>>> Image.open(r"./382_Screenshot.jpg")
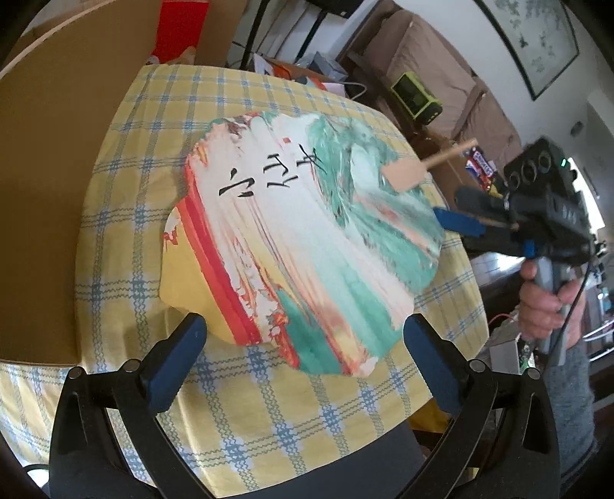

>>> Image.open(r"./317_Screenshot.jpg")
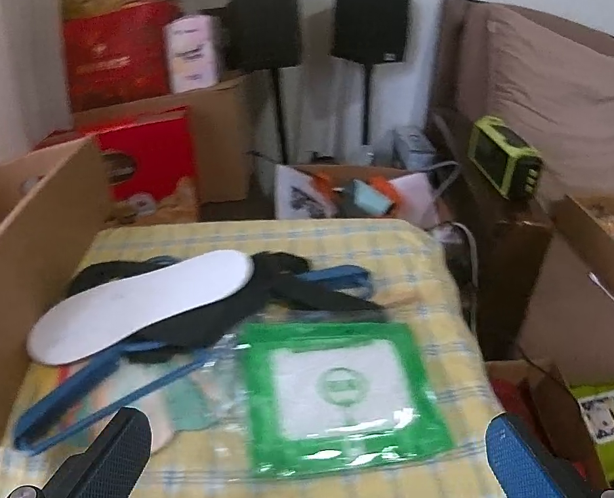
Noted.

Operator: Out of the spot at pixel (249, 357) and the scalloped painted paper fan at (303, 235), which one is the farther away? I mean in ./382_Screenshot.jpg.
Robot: The scalloped painted paper fan at (303, 235)
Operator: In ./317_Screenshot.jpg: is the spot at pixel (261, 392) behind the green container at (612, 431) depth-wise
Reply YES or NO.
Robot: NO
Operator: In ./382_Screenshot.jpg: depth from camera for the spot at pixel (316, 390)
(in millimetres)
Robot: 118 mm
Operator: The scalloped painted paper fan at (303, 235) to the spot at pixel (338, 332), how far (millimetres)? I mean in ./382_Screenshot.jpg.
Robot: 62 mm
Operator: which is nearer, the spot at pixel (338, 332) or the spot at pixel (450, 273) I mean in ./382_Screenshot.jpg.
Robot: The spot at pixel (338, 332)
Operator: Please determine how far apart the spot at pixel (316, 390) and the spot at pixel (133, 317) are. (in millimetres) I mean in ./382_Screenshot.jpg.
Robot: 108 mm
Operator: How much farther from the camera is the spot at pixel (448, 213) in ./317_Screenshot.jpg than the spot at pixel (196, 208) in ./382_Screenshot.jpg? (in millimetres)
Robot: 690 mm
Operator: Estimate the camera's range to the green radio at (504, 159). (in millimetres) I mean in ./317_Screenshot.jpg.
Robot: 563 mm
